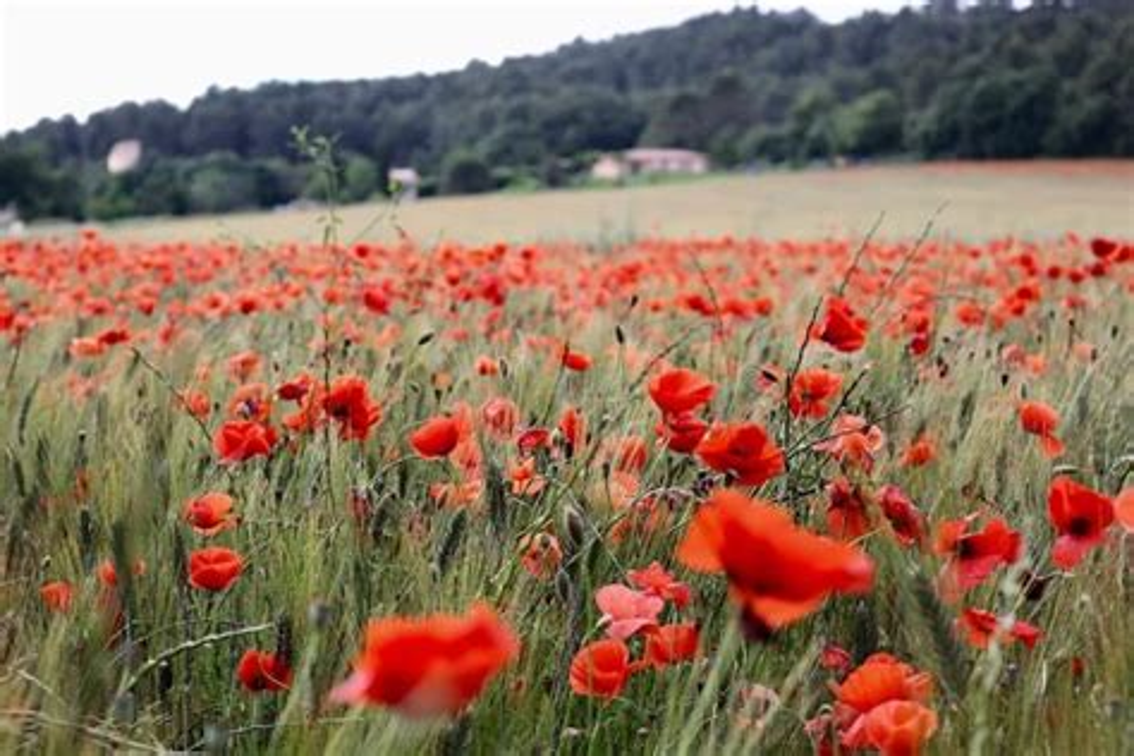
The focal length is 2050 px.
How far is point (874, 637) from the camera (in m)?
1.233
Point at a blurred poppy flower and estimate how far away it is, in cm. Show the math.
Pixel: (429, 663)
Edges: (331, 692), (517, 639)
Apparent size = sqrt((517 - 331)^2 + (692 - 639)^2) = 193 px
Real size: about 7.3 cm
Distance = focal length * real size / apparent size = 2050 * 7.3 / 193 = 77.5 cm
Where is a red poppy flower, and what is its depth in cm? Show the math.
Pixel: (771, 558)
Edges: (690, 527), (864, 592)
Apparent size = sqrt((864 - 690)^2 + (592 - 527)^2) = 186 px
Real size: about 7.5 cm
Distance = focal length * real size / apparent size = 2050 * 7.5 / 186 = 82.7 cm
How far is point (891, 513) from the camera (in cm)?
120.6
